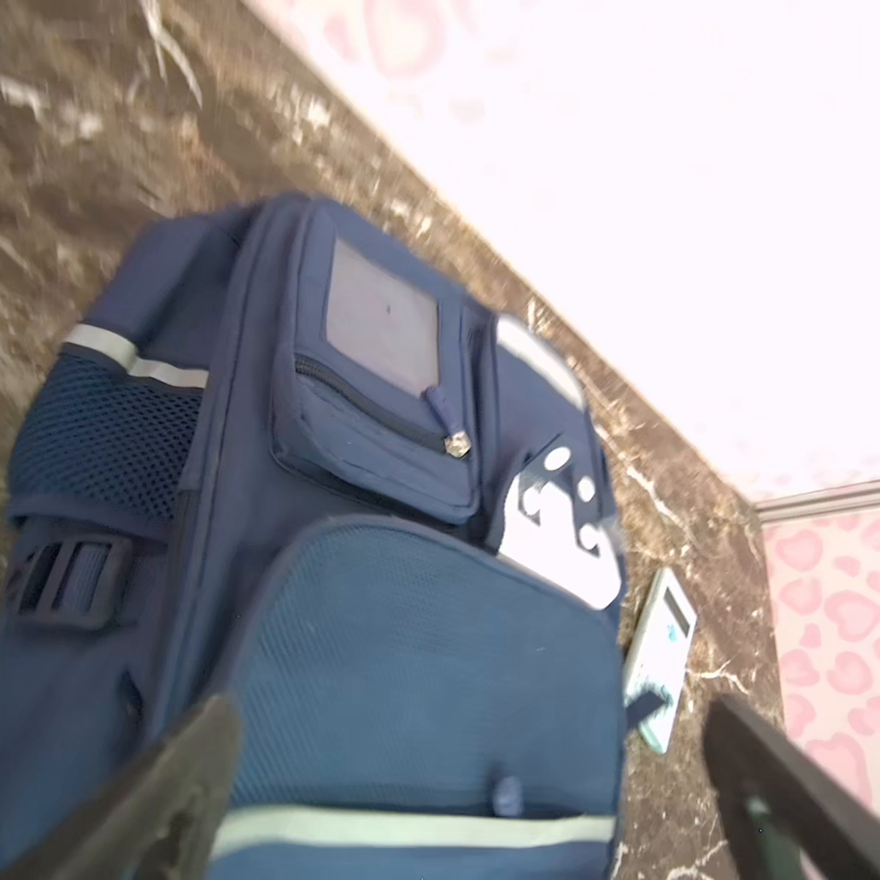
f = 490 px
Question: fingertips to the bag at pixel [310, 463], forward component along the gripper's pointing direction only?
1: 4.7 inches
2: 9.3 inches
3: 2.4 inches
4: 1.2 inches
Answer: 1

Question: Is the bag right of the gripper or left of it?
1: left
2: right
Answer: 1

